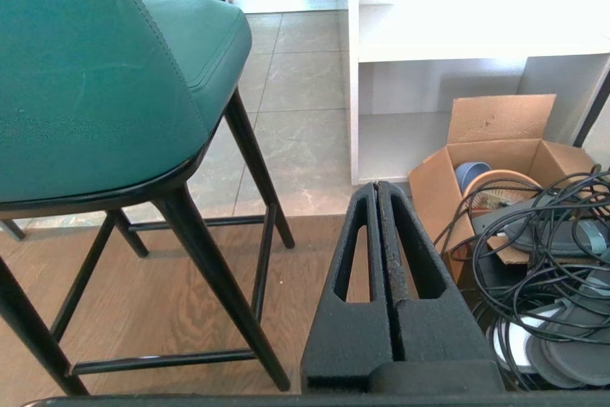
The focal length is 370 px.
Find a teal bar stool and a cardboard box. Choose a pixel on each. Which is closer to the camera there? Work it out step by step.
Teal bar stool: at (113, 72), depth ≈ 26.8 cm
Cardboard box: at (497, 122), depth ≈ 87.3 cm
Depths: 26.8 < 87.3
Answer: teal bar stool
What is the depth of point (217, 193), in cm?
113.5
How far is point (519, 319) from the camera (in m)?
0.493
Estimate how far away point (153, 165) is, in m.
0.339
